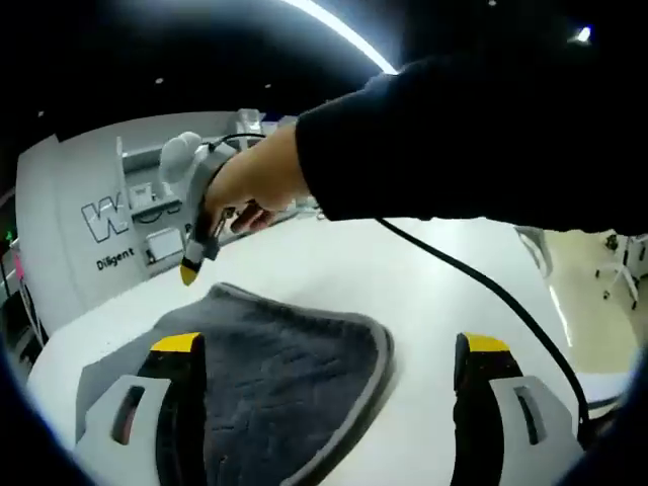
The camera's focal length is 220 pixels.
The towel near (263, 380) vs the point at (259, 343): is the first one farther from the camera? Write 1 for yes and 0 for no.
Answer:
0
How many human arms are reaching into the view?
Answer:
There is one human arm reaching in.
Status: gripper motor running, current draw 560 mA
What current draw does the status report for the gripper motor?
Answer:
The gripper motor's reported current draw is 560 mA.
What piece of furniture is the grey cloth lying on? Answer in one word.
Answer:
Table
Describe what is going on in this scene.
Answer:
A person in a dark sleeve holds a grey and white gripper device with a yellow tip over a white table, where a dark grey cloth lies. The camera's own yellow-tipped gripper fingers show at the bottom. Behind the table are a white wall with lettering and some shelves, under a dark ceiling with a bright curved light.
From the camera, how far is the point at (294, 220)? In mm, please.
Answer:
1324
From where this photo was taken, how far away is the point at (348, 353)? In mm, please.
Answer:
158
What's the length of the vector from the towel near (263, 380) to the point at (348, 353)? In mm, please.
Answer:
77
